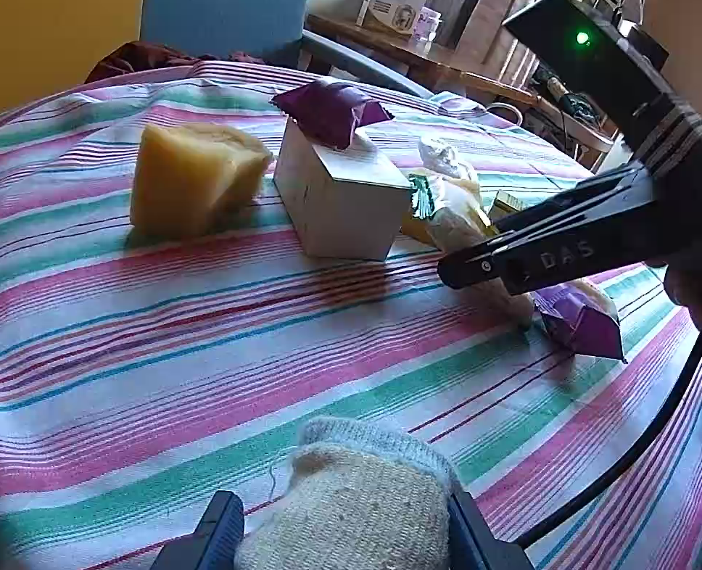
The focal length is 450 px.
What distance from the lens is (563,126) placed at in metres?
1.58

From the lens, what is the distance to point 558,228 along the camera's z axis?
14.9 cm

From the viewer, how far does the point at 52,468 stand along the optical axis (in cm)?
11.4

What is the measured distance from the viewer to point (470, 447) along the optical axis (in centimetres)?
17.7

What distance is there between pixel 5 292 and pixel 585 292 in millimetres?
346

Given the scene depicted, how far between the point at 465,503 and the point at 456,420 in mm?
89

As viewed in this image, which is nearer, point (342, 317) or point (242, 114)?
point (342, 317)

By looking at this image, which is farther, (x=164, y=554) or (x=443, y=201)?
(x=443, y=201)

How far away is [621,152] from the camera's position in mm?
1959

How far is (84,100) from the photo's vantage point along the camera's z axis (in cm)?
30.7

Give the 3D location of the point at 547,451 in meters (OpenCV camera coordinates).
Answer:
(0.096, 0.076, 0.188)

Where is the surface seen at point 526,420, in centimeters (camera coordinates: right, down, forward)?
(8.7, 6.4, 20.0)

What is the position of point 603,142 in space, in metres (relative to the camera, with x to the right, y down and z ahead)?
(1.039, -0.652, 1.596)

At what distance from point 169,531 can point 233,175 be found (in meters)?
0.17

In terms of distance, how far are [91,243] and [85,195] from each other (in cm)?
5.2

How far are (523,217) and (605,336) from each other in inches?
3.43

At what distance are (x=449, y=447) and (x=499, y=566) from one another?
0.10 m

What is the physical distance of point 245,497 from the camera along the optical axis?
13.2cm

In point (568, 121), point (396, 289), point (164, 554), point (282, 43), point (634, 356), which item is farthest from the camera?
point (568, 121)

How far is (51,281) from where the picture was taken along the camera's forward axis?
0.18 meters

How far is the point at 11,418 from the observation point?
0.400ft

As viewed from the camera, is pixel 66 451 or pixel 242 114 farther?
pixel 242 114

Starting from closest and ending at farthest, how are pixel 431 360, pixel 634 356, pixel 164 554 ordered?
pixel 164 554 → pixel 431 360 → pixel 634 356
